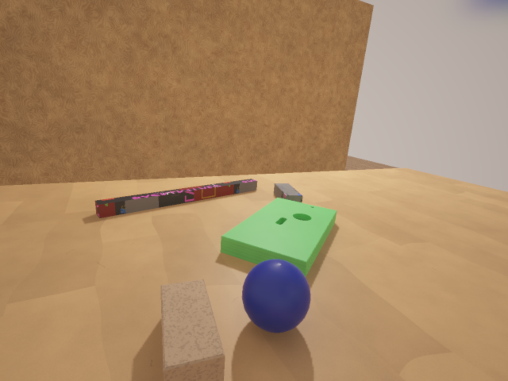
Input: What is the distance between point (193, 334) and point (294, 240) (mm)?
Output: 140 mm
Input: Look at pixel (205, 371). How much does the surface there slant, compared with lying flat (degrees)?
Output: 90°
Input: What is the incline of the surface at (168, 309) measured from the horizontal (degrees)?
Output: 0°
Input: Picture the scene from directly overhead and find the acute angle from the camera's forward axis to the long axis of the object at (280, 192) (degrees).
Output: 12°
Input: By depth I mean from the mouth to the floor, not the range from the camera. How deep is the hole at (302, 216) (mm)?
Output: 6 mm
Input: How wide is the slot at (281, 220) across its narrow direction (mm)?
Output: 8 mm
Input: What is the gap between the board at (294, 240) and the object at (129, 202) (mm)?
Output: 82 mm
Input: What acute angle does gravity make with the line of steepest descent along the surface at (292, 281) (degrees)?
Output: 54°
